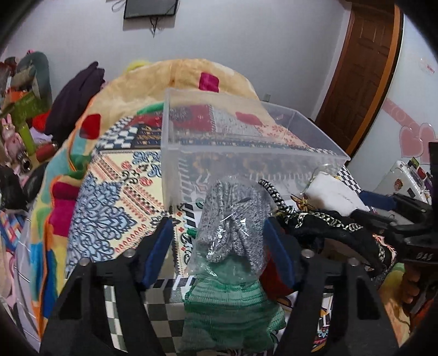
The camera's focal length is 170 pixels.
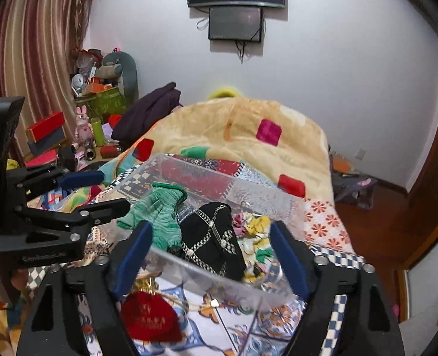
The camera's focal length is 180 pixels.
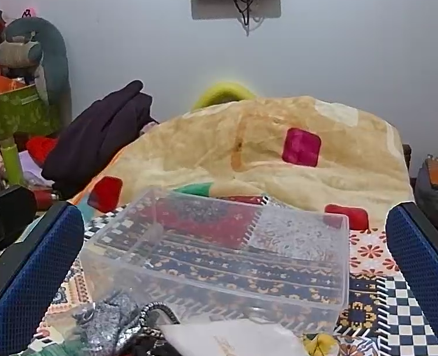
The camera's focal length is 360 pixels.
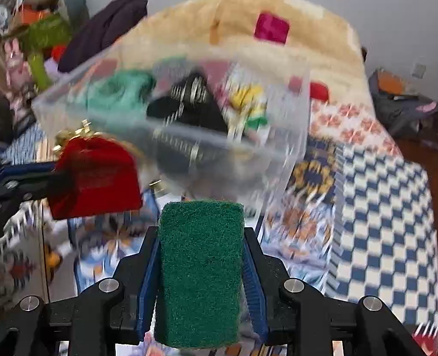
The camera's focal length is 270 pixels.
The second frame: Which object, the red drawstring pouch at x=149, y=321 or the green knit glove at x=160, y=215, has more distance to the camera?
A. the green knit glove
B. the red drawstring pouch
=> A
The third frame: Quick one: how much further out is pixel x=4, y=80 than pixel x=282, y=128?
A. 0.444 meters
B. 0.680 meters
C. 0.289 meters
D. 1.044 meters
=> B
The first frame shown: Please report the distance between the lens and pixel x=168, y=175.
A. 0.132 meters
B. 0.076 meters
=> A
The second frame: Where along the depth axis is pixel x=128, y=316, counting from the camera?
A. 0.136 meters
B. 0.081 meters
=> A
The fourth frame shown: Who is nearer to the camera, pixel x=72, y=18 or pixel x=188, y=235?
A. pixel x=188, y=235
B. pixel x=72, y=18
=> A
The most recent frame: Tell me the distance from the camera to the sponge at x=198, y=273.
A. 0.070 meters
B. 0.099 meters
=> B
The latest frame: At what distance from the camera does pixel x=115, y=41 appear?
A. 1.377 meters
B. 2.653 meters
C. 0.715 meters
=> C
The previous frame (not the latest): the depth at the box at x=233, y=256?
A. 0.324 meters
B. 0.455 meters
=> B
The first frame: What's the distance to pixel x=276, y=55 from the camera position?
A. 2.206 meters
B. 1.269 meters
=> B
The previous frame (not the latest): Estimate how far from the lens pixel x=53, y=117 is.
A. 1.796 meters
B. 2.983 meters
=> A
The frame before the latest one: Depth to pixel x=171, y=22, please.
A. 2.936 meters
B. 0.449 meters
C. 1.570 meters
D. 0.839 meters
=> C
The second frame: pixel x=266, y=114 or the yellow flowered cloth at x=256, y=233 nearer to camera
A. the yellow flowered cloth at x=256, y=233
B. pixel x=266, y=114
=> A
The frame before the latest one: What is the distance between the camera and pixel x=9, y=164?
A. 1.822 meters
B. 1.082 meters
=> B
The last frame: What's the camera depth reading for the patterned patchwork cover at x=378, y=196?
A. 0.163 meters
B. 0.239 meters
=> B
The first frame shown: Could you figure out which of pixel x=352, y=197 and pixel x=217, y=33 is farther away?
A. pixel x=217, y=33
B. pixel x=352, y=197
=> A
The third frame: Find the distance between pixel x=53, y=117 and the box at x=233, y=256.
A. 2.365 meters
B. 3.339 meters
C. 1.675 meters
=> C
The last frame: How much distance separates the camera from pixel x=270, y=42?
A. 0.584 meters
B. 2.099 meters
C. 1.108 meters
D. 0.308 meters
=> A
